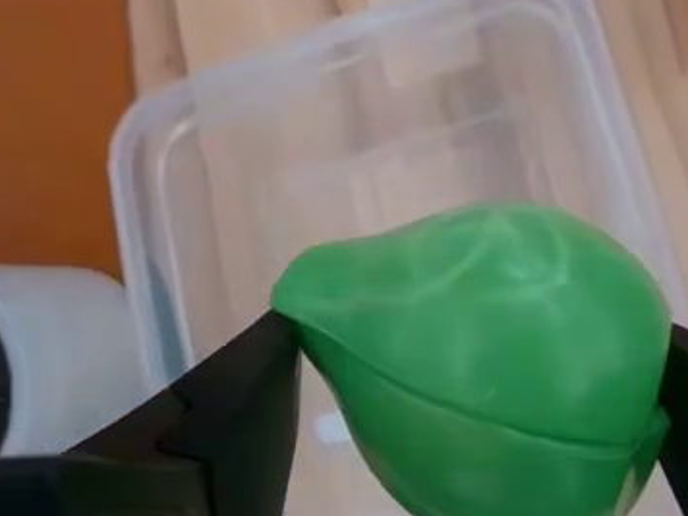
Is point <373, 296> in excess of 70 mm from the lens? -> yes
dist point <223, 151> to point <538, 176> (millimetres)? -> Taking depth into account, point <223, 151> and point <538, 176> are 142 mm apart.
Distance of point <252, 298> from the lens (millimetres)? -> Judging by eye, point <252, 298> is 284 mm from the camera.
